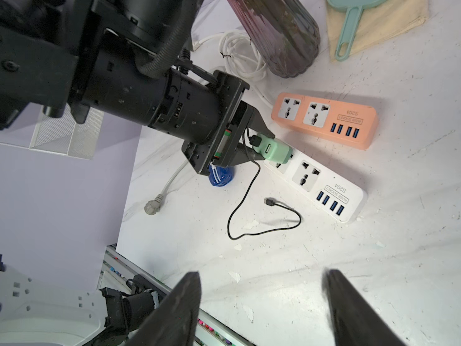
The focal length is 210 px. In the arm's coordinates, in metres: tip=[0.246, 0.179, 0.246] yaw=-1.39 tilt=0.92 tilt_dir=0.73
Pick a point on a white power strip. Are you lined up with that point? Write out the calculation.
White power strip: at (337, 197)
Spot straight below the gripper: (360, 247)
Gap right in the picture ≈ -0.016 m
Gap up in the picture ≈ 0.060 m
Picture right, in the arm's axes = (cos(yaw), sin(yaw)) = (cos(-1.39), sin(-1.39)) = (0.180, -0.984)
Picture up, in the arm's axes = (-sin(yaw), cos(yaw)) = (0.984, 0.180)
Move = gap right × picture right + gap up × picture up = -0.016 × (0.180, -0.984) + 0.060 × (0.984, 0.180) = (0.056, 0.027) m
New position = tip + move = (0.246, 0.179) + (0.056, 0.027) = (0.302, 0.206) m
Length of the move = √(0.056² + 0.027²) = 0.062 m
Lined up (within 0.02 m)? 0.062 ≥ 0.02, so no
